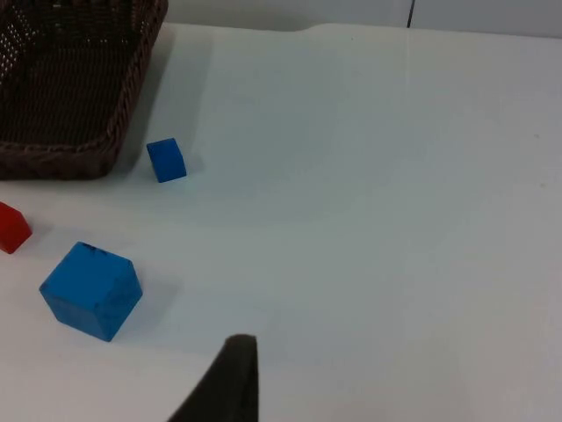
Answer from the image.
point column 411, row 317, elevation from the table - 0.0 centimeters
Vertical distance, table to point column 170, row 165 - 1.7 centimeters
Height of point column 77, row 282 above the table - 4.9 centimeters
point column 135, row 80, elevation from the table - 5.5 centimeters
